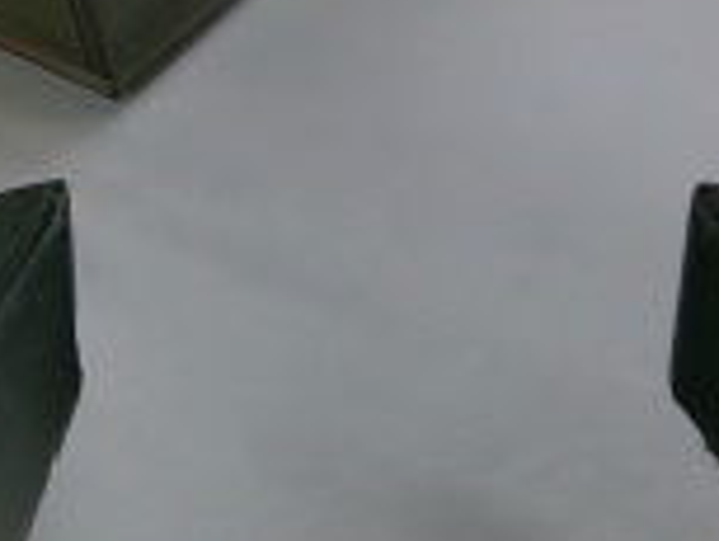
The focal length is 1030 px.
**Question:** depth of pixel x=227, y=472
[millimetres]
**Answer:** 150 millimetres.

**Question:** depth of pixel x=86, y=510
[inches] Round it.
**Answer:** Looks like 6 inches.

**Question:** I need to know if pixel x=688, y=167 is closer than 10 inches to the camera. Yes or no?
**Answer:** Yes.

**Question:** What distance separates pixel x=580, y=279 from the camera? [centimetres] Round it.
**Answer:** Estimated at 17 centimetres.

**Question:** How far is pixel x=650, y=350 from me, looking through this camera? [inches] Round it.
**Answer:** 6 inches or so.

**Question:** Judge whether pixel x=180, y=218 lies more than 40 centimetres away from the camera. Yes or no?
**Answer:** No.

